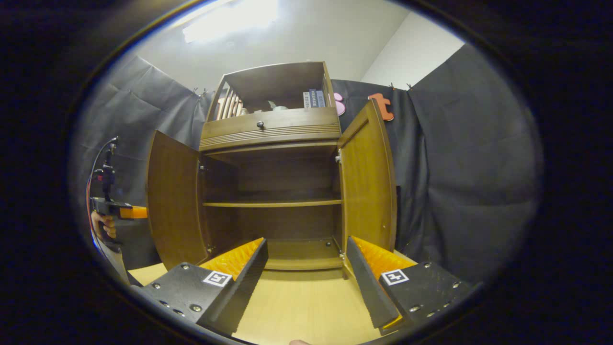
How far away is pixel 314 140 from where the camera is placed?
51.9cm

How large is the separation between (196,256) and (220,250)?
0.178 meters

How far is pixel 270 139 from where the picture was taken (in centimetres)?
50.9

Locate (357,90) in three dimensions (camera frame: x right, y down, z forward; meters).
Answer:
(0.384, -0.755, 0.978)

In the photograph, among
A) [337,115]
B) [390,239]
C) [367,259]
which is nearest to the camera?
[367,259]

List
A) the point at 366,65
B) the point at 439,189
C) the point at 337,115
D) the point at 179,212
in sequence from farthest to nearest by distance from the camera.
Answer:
the point at 366,65 > the point at 439,189 > the point at 337,115 > the point at 179,212

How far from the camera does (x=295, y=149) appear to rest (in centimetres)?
56.9

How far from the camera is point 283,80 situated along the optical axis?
2.431 ft

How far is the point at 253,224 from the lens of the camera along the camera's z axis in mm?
838

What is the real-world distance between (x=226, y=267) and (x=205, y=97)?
4.408ft

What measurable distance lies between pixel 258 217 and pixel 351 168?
66.1 cm

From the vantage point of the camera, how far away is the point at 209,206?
544mm

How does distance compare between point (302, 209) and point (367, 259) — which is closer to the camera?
point (367, 259)

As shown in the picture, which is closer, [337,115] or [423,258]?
[337,115]

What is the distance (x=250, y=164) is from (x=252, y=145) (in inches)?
13.77

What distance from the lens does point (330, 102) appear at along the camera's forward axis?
57.6 centimetres

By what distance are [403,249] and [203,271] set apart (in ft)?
3.979

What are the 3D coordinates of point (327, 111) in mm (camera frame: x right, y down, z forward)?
(75, -277, 536)

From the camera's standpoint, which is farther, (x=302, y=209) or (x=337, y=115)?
(x=302, y=209)

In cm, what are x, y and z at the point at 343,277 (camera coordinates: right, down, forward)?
(14.7, 47.6, 49.3)

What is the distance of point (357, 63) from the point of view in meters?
1.686

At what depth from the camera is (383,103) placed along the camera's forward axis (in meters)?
0.969

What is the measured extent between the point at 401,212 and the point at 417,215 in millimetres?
174
